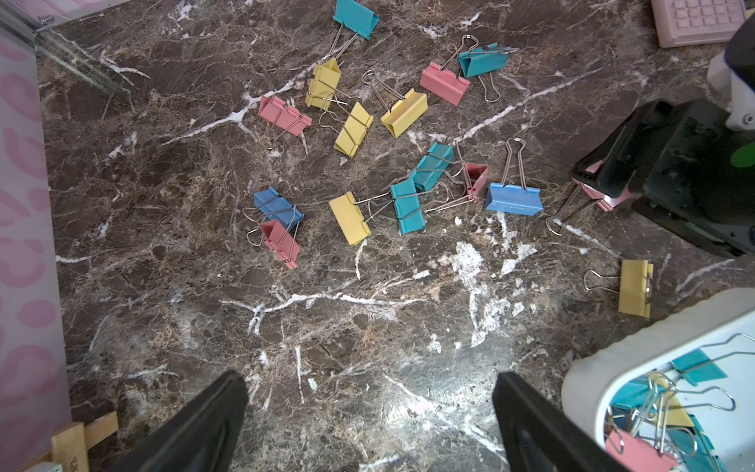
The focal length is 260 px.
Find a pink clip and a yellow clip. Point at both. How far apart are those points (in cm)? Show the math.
Pink clip: pixel (439, 81), depth: about 29.5 cm
Yellow clip: pixel (347, 212), depth: about 28.3 cm
Difference in the image plane: about 17.1 cm
Depth difference = 29.5 - 28.3 = 1.2 cm
Straight-line distance = sqrt(difference in the image plane^2 + depth difference^2) = sqrt(17.1^2 + 1.2^2) = 17.1 cm
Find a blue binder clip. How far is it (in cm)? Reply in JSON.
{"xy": [509, 199], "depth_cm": 27.3}
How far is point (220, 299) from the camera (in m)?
0.301
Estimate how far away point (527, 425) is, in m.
0.080
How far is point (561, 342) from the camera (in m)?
0.270
